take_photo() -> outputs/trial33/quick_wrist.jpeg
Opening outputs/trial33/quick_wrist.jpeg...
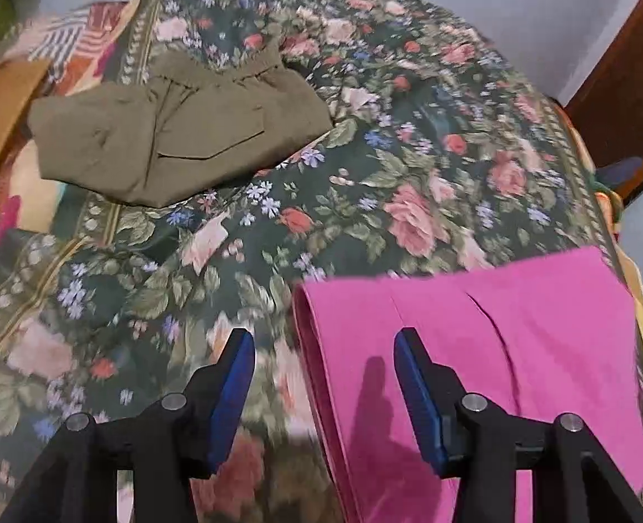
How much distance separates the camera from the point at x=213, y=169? 0.313m
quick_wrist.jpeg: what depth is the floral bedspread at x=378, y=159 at 0.283m
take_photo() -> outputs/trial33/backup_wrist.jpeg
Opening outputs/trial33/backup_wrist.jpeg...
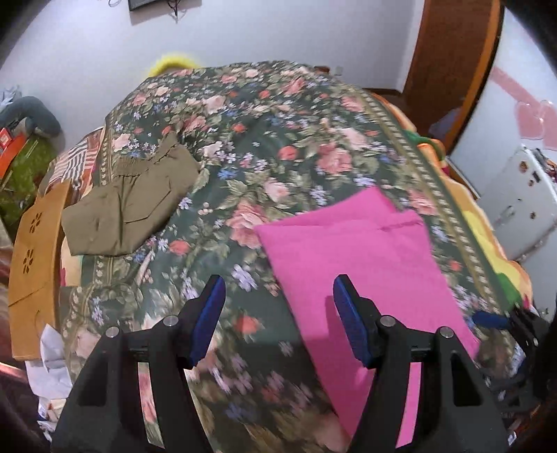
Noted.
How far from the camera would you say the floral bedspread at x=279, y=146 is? 0.306m
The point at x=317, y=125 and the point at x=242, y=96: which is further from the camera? The point at x=242, y=96
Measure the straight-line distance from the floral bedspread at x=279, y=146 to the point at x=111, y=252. 0.330m
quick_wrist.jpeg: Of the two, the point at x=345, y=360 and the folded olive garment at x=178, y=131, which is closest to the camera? The point at x=345, y=360
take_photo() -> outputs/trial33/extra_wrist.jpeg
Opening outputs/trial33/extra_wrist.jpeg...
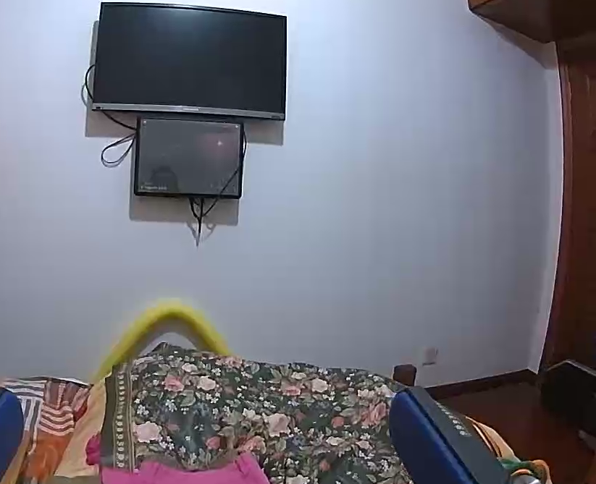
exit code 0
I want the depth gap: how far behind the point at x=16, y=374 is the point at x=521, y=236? 0.851m
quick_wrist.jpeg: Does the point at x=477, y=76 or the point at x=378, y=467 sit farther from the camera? The point at x=477, y=76
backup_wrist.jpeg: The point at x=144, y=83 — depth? 0.461m
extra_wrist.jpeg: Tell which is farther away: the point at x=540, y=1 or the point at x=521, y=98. The point at x=521, y=98
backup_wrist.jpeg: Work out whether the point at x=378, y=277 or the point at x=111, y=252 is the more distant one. The point at x=111, y=252
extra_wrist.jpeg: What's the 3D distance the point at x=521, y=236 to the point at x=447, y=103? 0.873m
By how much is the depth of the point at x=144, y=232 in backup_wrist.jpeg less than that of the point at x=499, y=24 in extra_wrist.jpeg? 1.846m
